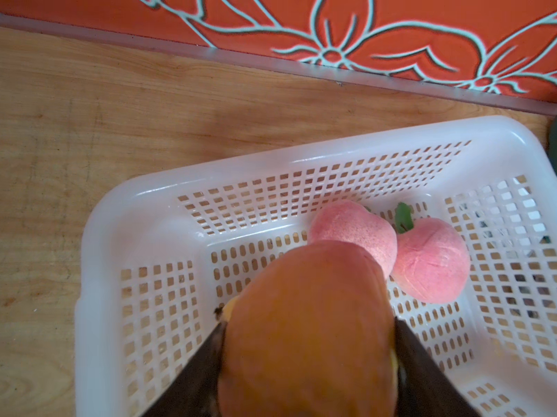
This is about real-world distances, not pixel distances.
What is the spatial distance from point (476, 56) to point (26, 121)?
525 mm

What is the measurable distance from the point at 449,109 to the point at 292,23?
233 mm

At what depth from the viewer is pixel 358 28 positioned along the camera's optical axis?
10.11 inches

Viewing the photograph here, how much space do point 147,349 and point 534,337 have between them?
0.325m

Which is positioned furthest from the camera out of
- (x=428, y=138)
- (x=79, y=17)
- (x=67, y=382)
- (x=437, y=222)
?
(x=79, y=17)

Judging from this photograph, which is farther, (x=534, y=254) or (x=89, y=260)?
(x=534, y=254)

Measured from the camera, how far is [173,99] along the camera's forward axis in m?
0.286

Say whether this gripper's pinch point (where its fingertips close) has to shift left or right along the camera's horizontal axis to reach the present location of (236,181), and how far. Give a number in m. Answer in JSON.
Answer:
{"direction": "left", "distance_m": 0.040}

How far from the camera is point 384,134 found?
17.4 centimetres

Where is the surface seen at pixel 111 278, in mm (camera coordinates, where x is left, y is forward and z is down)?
(96, 149, 38)

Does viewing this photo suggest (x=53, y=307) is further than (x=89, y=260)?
Yes

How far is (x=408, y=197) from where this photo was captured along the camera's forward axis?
264mm

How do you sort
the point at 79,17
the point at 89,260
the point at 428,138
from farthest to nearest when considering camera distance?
the point at 79,17
the point at 428,138
the point at 89,260

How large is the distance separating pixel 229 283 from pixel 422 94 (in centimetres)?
33.4

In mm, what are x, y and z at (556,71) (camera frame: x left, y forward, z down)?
(-372, 269, -172)

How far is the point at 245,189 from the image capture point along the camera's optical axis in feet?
0.595

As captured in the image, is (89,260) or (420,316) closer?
(89,260)

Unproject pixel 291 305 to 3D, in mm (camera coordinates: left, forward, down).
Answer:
(-5, 76, 29)

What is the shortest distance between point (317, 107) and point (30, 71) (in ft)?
1.062

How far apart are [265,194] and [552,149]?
41.9 cm

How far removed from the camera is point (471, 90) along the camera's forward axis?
0.313 m

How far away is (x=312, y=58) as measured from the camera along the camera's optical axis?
30.3 cm

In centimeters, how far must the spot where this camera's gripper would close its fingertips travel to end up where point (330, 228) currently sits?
10.6

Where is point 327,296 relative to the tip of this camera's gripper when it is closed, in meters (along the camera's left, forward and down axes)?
(-0.006, -0.019, -0.021)

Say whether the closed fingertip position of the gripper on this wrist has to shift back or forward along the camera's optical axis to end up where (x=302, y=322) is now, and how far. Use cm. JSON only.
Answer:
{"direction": "back", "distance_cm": 2.3}

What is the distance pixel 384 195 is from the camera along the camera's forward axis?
9.90 inches

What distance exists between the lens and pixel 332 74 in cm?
30.7
